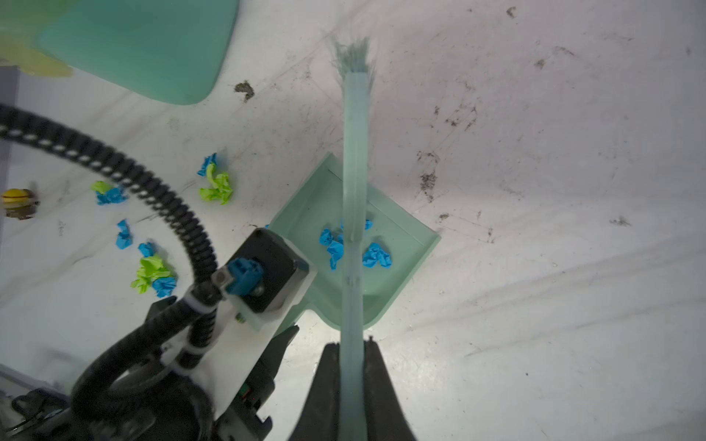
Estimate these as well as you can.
### Which one is farther, camera-wise: the spot at (187, 18) or the spot at (542, 212)?
[A] the spot at (542, 212) [B] the spot at (187, 18)
[B]

### Which one is farther, camera-wise: the spot at (432, 92) or the spot at (542, 262)?
[A] the spot at (542, 262) [B] the spot at (432, 92)
[B]

### Which one is farther, camera-wise: the spot at (254, 377) or the spot at (383, 172)?
[A] the spot at (383, 172) [B] the spot at (254, 377)
[A]

### Can you tell how far the spot at (421, 115) is from the camera?
[A] 25.5 centimetres [B] 49.0 centimetres [C] 13.3 centimetres
[A]

